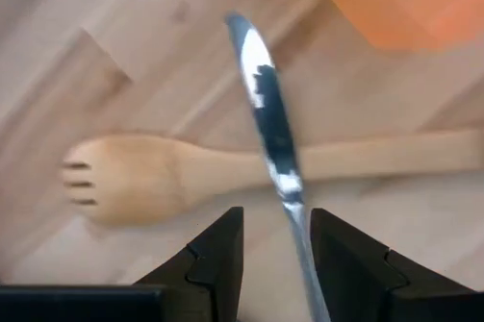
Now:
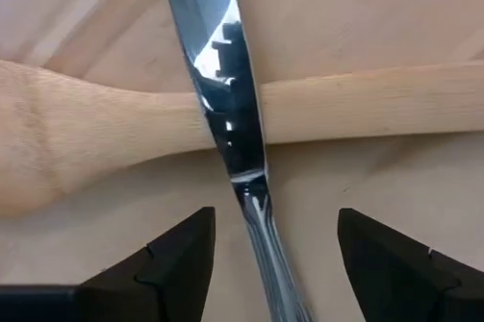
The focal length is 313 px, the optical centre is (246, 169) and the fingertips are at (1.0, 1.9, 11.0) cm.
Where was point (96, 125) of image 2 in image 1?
[205, 171]
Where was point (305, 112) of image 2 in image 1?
[322, 165]
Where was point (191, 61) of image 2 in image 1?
[260, 138]
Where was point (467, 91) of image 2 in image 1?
[410, 154]
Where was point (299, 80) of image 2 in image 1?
[320, 144]
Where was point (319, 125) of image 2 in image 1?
[331, 171]
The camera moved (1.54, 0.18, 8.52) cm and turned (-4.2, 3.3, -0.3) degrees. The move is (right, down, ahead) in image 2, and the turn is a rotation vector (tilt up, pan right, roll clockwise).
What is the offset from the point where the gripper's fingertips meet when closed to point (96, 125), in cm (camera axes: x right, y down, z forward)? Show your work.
Same point in image 1: (205, 171)
Lens distortion: small
Without the rotation = (205, 171) rotated by (4.2, -3.3, 0.3) degrees = (186, 148)
Shift in x = 186 − 96 = 90 px
Pixels from centre = 186 − 246 = -60 px
Depth = (focal length × move right − pixels from centre × move ahead) ÷ shift = (313 × 1.54 − (-60) × 8.52) ÷ 90 = (482.02 − (-511.2)) ÷ 90 = 993.22 ÷ 90 = 11.0 cm
Right of the camera = (x − centre x) × depth ÷ focal length = (96 − 246) × 11.0 ÷ 313 = -5.3 cm
Down from the camera = (y − centre y) × depth ÷ focal length = (125 − 169) × 11.0 ÷ 313 = -1.5 cm
From the fingertips = (right, down, depth) − fingertips = (-5.3, -1.5, 11.0) − (1.0, 1.9, 11.0) = (-6.3, -3.4, 0.0) cm
Between the fingers? no
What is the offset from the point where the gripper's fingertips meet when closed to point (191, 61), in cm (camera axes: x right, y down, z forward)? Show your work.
Same point in image 1: (260, 138)
Lens distortion: small
Without the rotation = (260, 138) rotated by (4.2, -3.3, 0.3) degrees = (242, 115)
Shift in y = 115 − 61 = 54 px
Pixels from centre = 115 − 169 = -54 px
Depth = (focal length × move down − pixels from centre × move ahead) ÷ shift = (313 × 0.18 − (-54) × 8.52) ÷ 54 = (56.34 − (-460.08)) ÷ 54 = 516.42 ÷ 54 = 9.6 cm
Right of the camera = (x − centre x) × depth ÷ focal length = (191 − 246) × 9.6 ÷ 313 = -1.7 cm
Down from the camera = (y − centre y) × depth ÷ focal length = (61 − 169) × 9.6 ÷ 313 = -3.3 cm
From the fingertips = (right, down, depth) − fingertips = (-1.7, -3.3, 9.6) − (1.0, 1.9, 11.0) = (-2.7, -5.2, -1.4) cm
Between the fingers? no
